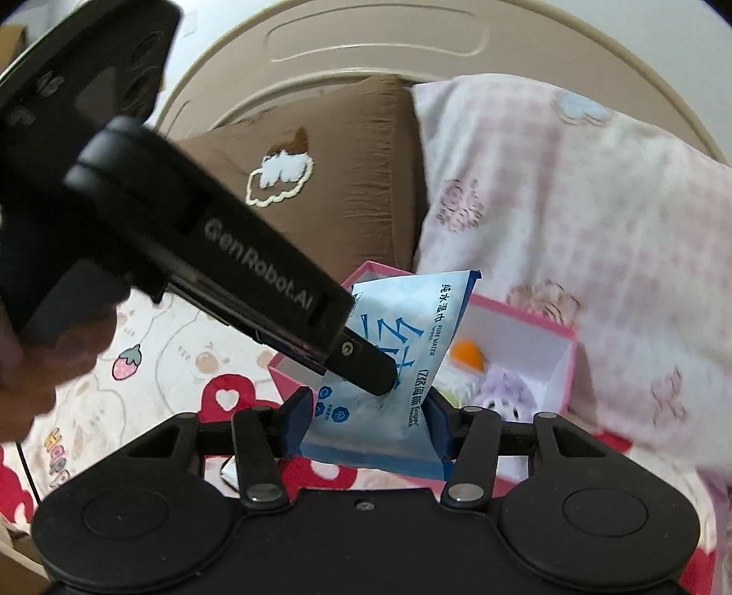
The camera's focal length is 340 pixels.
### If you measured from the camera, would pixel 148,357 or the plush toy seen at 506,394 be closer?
the plush toy seen at 506,394

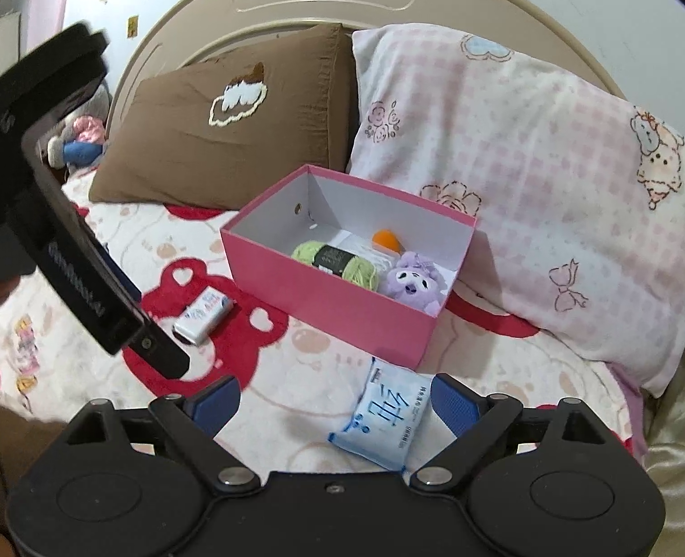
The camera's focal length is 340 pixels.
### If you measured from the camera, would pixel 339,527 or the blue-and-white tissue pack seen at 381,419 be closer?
pixel 339,527

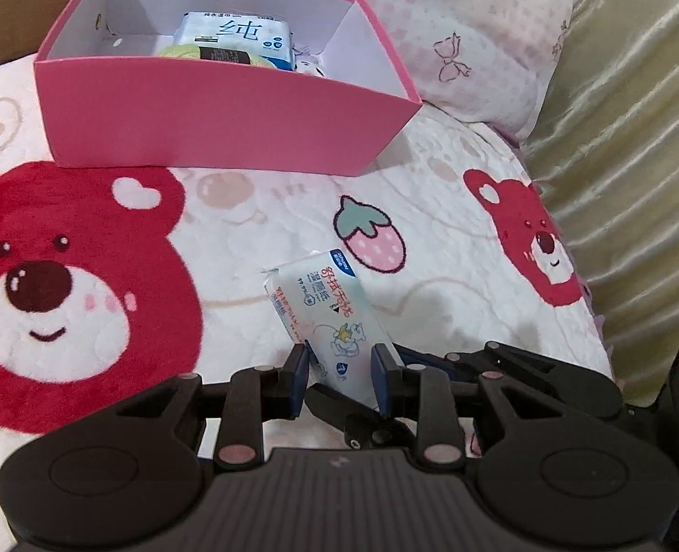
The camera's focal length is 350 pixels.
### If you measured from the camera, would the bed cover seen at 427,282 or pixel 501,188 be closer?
the bed cover seen at 427,282

